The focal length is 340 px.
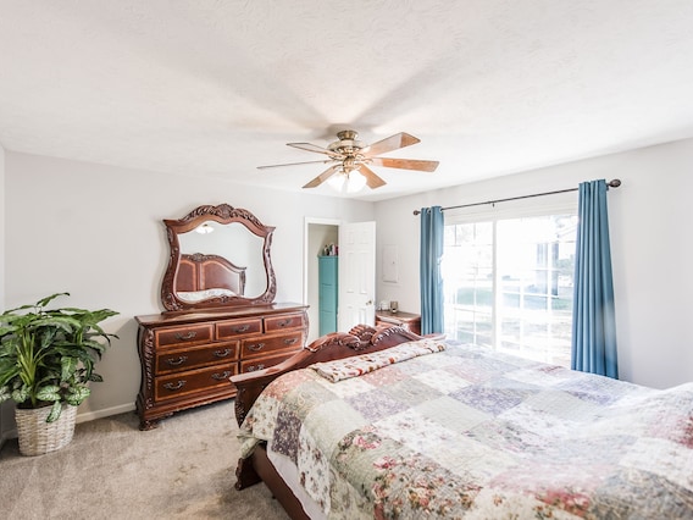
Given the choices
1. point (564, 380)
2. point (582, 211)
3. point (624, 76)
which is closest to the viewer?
point (624, 76)

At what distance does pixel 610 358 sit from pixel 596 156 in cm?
176

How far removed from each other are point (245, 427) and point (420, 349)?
1346 millimetres

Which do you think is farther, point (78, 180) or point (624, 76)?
point (78, 180)

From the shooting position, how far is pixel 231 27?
132 centimetres

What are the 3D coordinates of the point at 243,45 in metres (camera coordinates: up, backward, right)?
(0.90, -1.44, -0.44)

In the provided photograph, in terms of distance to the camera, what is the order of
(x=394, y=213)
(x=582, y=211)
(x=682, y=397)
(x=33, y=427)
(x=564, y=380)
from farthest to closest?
(x=394, y=213) > (x=582, y=211) > (x=33, y=427) > (x=564, y=380) > (x=682, y=397)

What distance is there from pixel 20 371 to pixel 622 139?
4822mm

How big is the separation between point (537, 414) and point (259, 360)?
2.68m

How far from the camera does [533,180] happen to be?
3515 millimetres

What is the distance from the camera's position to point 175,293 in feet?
11.7

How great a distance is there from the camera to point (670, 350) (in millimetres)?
2715

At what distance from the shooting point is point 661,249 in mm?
2748

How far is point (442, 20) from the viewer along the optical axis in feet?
4.25

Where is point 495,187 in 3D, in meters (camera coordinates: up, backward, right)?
(0.81, -3.83, 1.67)

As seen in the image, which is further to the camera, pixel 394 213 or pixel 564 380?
pixel 394 213

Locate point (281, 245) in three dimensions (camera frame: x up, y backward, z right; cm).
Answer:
(18, -439, -84)

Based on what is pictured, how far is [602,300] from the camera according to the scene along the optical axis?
9.70 ft

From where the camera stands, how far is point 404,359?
8.08ft

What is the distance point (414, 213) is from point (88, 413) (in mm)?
4164

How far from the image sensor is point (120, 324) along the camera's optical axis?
3.29 metres

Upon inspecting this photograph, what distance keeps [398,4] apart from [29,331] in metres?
3.23
